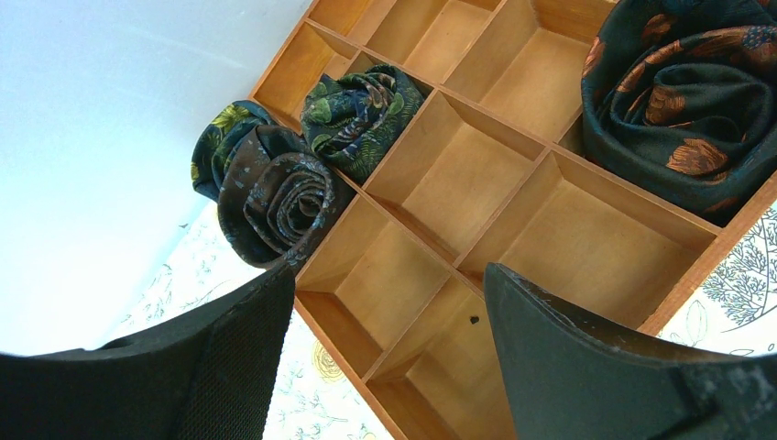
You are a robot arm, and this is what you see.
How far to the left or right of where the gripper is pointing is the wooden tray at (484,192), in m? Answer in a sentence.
In the left-right direction, the wooden tray at (484,192) is displaced from the claw by 0.063 meters to the right.
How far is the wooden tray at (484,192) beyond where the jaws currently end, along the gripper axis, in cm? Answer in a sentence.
Along where the gripper points, the separation between its tips and the wooden tray at (484,192) is 10.6 centimeters.
